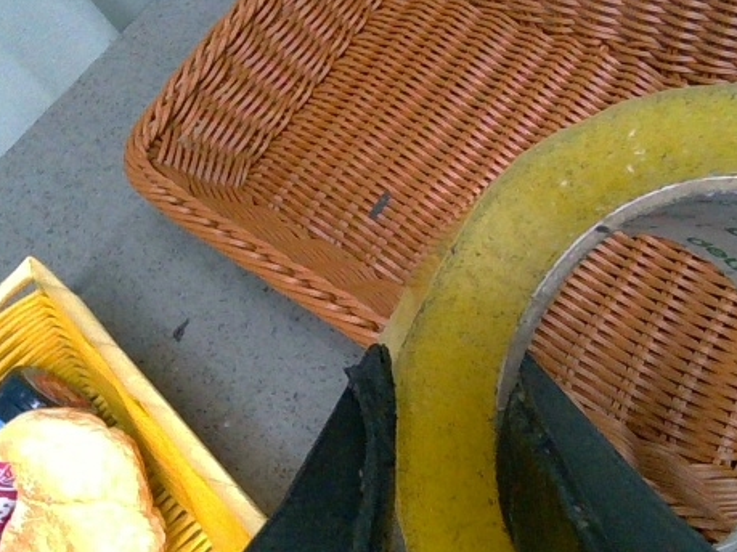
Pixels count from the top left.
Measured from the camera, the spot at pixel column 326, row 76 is 37.6 centimetres away.
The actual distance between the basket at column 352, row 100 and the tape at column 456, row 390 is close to 29.7 centimetres.
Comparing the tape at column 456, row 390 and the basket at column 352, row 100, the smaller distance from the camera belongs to the tape.
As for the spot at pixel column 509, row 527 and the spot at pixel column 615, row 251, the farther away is the spot at pixel column 615, row 251.
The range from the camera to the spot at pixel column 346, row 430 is 7.9 centimetres.
